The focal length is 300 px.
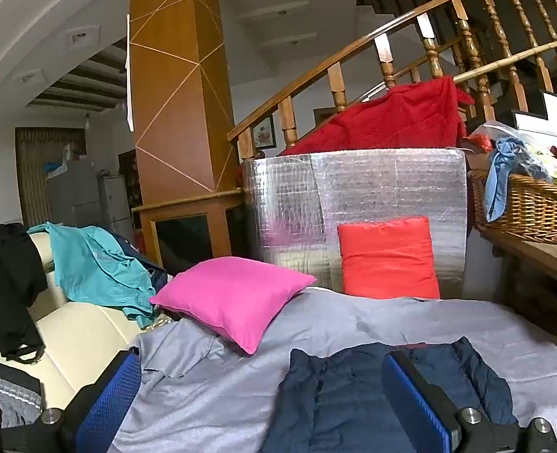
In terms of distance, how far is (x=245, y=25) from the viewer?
9.783ft

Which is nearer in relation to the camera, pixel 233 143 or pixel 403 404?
pixel 403 404

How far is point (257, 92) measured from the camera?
14.030 ft

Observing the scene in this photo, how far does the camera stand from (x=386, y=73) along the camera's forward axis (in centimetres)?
120.0

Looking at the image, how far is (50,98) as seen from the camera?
9.567 ft

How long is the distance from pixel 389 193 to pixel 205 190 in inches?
30.49

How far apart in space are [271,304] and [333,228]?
1.940 feet

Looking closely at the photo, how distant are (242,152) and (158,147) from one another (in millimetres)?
400

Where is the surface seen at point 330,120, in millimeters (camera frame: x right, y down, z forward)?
(232, -474, 1244)

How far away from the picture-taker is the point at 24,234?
628 millimetres

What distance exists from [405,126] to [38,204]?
4443 millimetres

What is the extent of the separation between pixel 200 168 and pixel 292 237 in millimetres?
514

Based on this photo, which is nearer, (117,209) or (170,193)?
(170,193)

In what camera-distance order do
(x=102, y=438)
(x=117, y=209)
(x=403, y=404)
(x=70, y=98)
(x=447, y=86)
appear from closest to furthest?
(x=102, y=438) → (x=403, y=404) → (x=447, y=86) → (x=70, y=98) → (x=117, y=209)

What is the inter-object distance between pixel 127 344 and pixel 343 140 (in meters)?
1.131

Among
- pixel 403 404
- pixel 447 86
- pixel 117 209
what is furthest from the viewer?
pixel 117 209

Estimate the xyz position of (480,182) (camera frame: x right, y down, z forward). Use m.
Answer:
(0.730, -0.188, 0.886)

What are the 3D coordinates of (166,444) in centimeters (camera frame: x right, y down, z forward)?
(-21.8, 42.0, 43.2)

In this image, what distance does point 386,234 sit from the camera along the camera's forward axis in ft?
3.913

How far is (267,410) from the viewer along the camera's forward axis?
20.83 inches

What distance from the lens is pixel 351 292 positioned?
110.1 cm

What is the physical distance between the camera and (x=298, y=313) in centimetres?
90.4

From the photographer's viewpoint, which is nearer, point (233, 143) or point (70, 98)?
point (233, 143)
